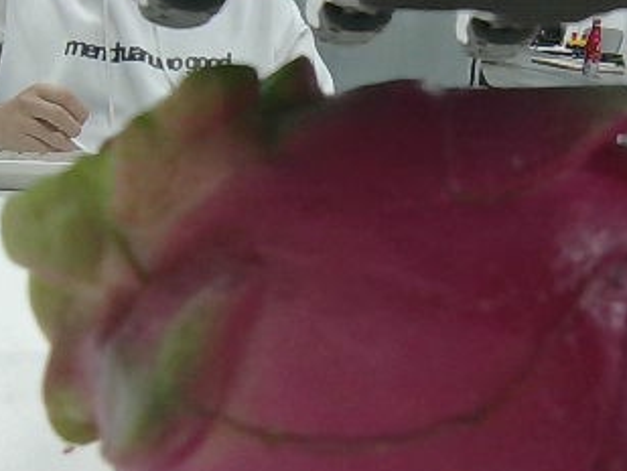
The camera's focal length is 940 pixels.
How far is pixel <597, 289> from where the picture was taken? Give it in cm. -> 11.1cm
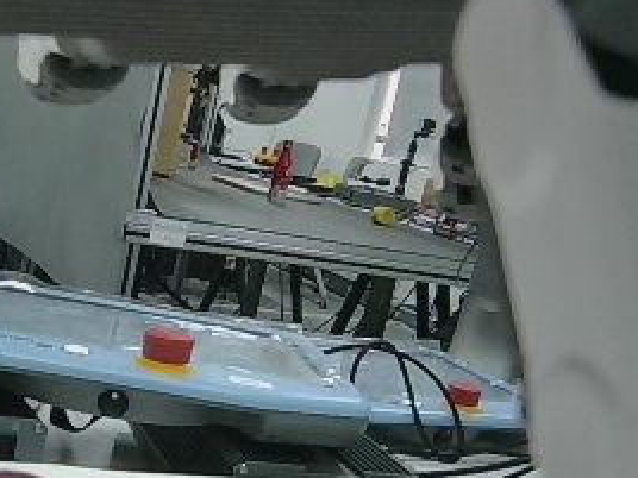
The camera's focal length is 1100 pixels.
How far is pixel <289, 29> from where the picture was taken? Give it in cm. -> 10.3cm
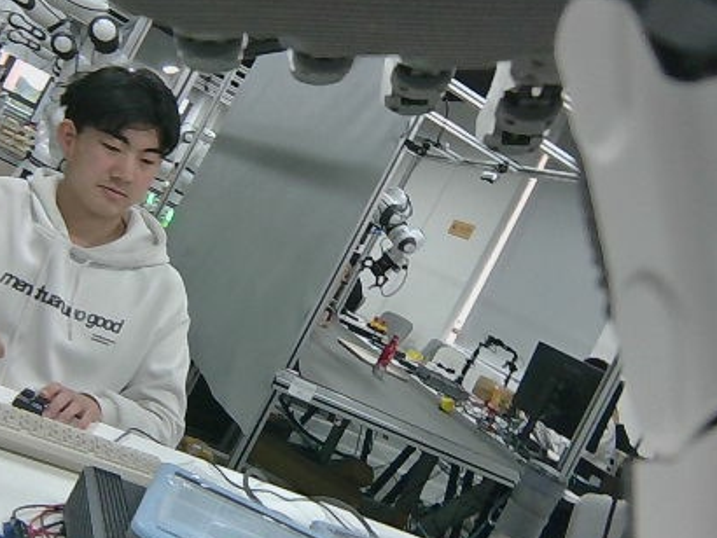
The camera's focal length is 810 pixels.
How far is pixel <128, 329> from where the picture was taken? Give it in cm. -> 144.7cm
